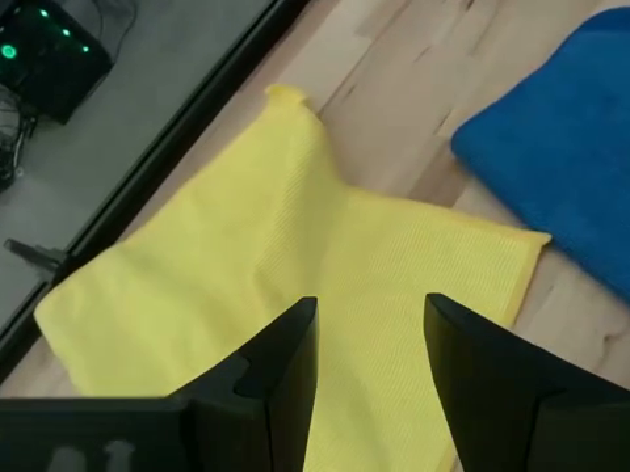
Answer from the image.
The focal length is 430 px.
### How far is the surface at (209,34) from me, looking through this camera? I need it in millimetres.
1944 mm

### What depth would a depth sensor at the camera report for the surface at (181,370)? I need it in millimetres.
270 mm

### Camera-to-surface at (428,60) range? I need it in millimetres.
290 mm

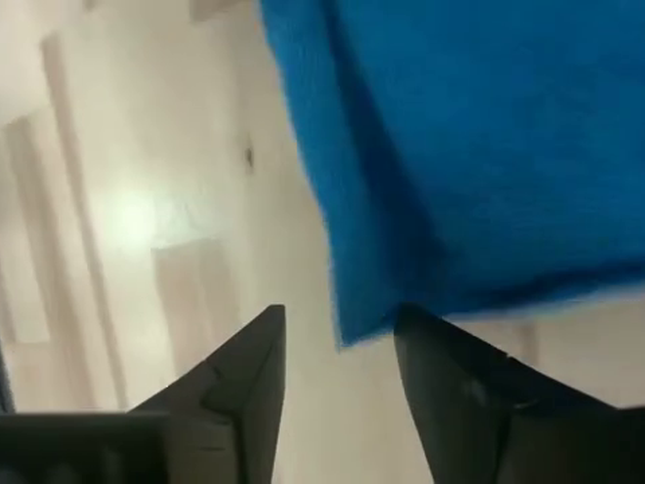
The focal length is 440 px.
### How far is the surface at (4,260) from me, looking through this camera? I need it in millimetres.
234 mm

### What depth would a depth sensor at the camera report for the surface at (465,81)? I need it in millimetres.
115 mm

### Camera-to-surface at (430,213) range? I need it in millimetres.
123 mm

